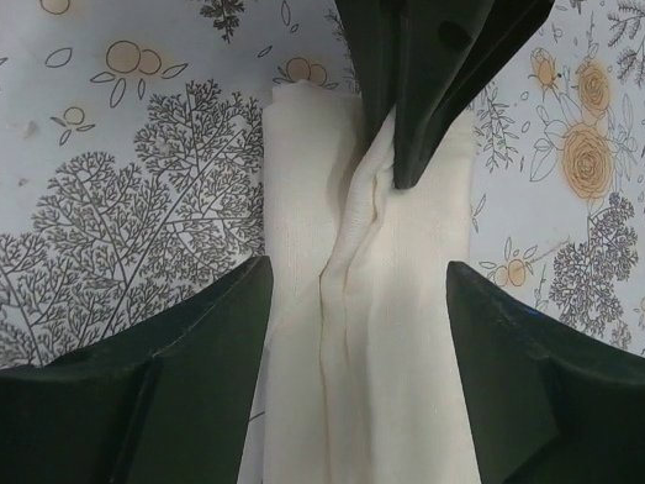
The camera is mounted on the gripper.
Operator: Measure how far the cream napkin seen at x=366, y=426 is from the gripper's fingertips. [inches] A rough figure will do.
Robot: 2 inches.
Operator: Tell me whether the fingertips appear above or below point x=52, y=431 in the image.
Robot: Above.
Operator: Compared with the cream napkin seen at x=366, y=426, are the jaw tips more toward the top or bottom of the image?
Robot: Top.
